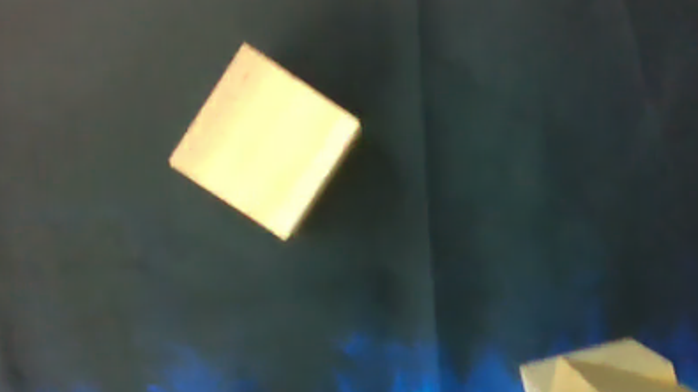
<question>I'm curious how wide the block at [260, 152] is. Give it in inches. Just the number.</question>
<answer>2.4</answer>
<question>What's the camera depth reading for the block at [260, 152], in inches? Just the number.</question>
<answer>13.5</answer>
